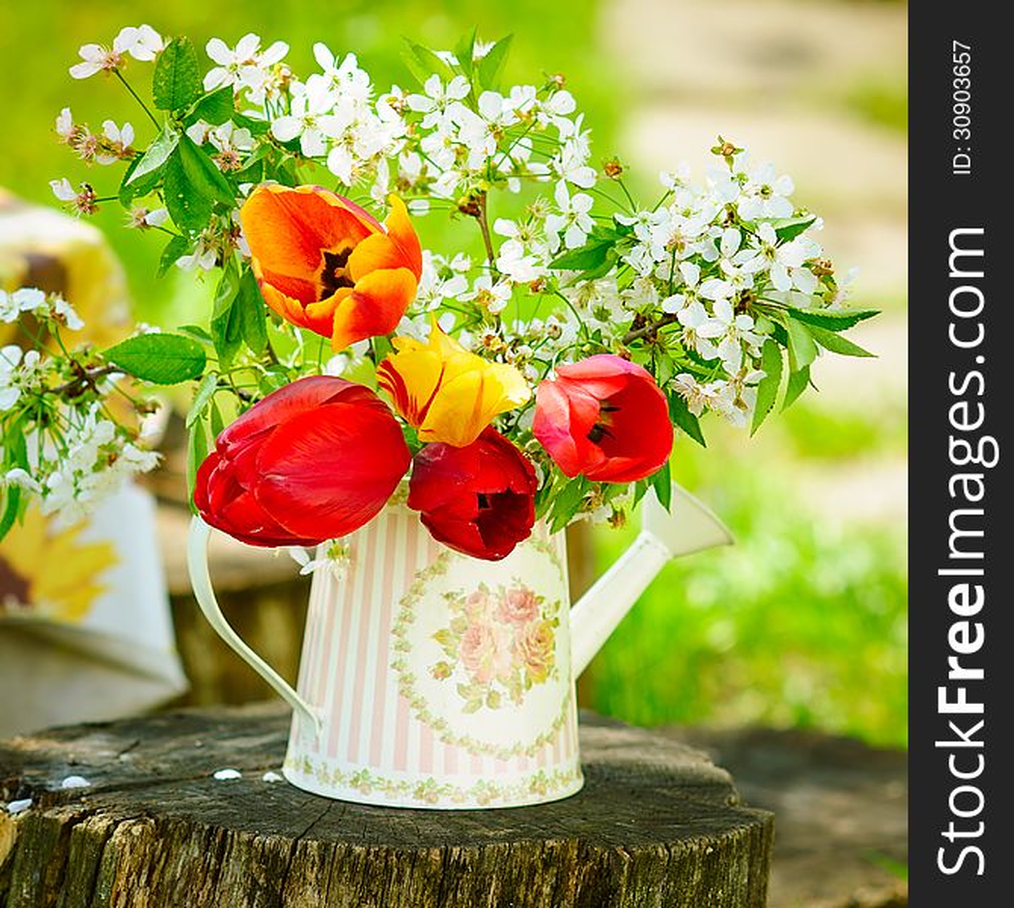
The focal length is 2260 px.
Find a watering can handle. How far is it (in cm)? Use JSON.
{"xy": [224, 627], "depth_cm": 104.1}
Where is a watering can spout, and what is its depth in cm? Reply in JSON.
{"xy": [642, 568], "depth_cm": 114.2}
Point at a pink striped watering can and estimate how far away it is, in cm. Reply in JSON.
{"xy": [453, 660], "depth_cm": 103.3}
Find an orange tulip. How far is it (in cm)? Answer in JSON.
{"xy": [332, 261], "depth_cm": 95.4}
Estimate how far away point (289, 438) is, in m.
0.938
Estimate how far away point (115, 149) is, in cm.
96.3
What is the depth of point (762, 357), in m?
0.987
